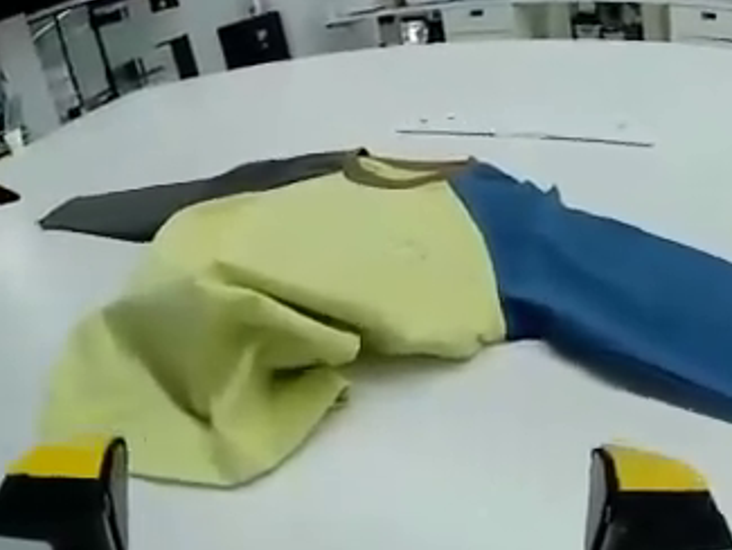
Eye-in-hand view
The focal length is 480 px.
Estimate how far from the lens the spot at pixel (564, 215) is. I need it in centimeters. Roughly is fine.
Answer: Depth: 31 cm.
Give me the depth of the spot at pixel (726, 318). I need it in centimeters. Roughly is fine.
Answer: It's 20 cm away.
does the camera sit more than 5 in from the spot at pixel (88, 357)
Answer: yes
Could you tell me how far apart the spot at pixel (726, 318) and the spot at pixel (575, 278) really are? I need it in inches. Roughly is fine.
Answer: About 4 in, straight-line.
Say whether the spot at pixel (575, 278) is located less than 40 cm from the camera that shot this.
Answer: yes
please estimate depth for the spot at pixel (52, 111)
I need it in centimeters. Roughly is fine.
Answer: Around 463 cm.
